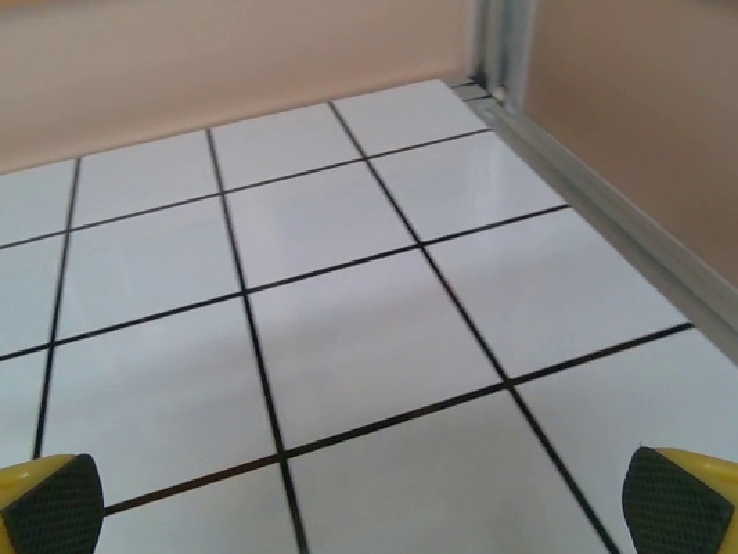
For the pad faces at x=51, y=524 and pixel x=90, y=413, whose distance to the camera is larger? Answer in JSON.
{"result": "pixel x=90, y=413"}
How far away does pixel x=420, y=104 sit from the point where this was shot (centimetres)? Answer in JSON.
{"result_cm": 43.4}
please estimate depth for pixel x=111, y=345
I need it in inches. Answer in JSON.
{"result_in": 10.5}
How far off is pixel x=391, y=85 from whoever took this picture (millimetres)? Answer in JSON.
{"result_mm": 486}
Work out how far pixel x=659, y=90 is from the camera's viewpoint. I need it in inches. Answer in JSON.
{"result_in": 13.3}
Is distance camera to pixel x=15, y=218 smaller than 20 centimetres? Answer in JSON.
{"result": false}
